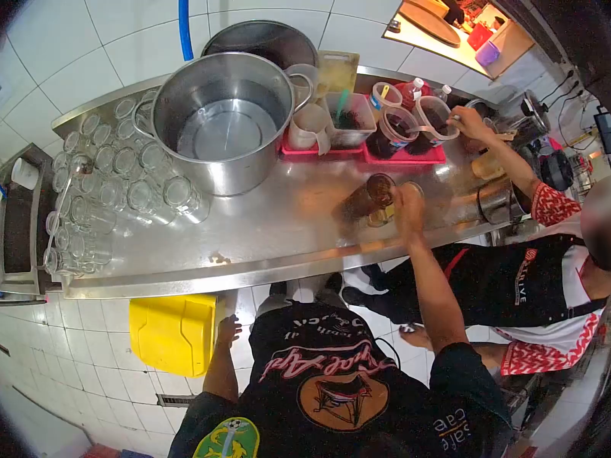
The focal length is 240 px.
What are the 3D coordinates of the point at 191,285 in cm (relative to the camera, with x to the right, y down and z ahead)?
(-30.7, 15.4, 56.9)

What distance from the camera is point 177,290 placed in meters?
0.557

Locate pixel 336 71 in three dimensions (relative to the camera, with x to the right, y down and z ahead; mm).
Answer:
(90, -476, 589)

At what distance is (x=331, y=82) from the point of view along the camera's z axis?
0.613 metres

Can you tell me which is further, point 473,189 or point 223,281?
point 473,189

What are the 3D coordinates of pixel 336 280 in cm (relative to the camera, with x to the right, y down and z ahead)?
(19.6, 33.1, 147.3)

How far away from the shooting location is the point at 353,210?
0.703 metres

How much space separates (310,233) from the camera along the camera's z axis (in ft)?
3.431

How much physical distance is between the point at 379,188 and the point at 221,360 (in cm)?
62.3

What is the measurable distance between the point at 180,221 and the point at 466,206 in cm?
102.8

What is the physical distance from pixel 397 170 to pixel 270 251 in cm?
50.7

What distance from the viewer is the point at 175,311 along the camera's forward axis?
30.53 inches

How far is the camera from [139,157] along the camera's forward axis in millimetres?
451

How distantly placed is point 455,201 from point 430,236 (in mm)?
200

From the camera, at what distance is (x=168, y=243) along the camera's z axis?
1.903 ft

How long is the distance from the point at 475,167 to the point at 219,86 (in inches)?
40.59

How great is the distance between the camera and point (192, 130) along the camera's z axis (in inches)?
22.58

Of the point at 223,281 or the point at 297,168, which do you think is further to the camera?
the point at 297,168

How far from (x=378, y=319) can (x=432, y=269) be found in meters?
1.140

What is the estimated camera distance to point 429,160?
2.524 ft
